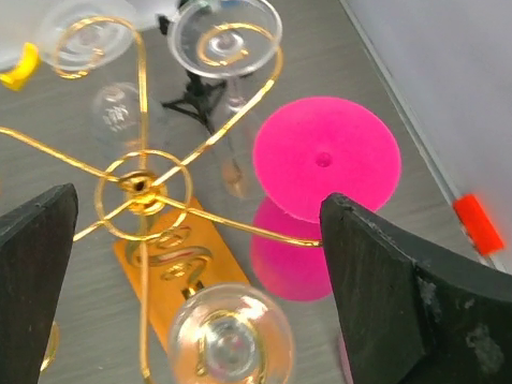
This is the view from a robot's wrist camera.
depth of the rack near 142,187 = 27.2 cm
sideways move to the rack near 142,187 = 3.4 cm to the left
